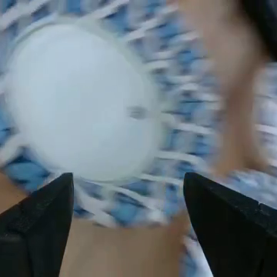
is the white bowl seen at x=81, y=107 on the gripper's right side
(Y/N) N
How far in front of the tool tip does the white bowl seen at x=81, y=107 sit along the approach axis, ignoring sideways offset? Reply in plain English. The approach depth from the fingertips to the white bowl seen at x=81, y=107 is about 3.6 inches.
